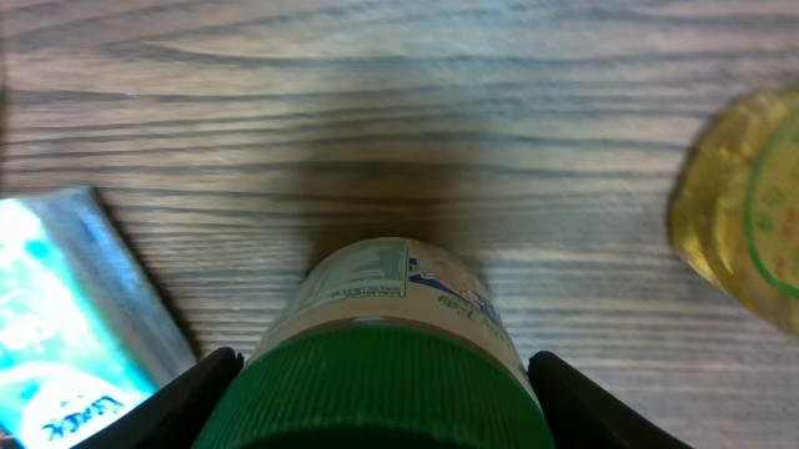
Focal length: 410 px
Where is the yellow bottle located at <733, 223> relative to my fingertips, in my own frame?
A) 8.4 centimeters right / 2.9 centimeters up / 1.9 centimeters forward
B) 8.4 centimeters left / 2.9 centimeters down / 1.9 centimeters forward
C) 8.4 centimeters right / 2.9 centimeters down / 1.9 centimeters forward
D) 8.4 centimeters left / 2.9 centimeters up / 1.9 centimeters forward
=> A) 8.4 centimeters right / 2.9 centimeters up / 1.9 centimeters forward
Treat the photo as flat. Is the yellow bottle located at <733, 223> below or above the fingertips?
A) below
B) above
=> B) above
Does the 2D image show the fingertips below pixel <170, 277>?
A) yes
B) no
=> A) yes
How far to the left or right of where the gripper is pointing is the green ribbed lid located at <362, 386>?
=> 0.4 centimeters left
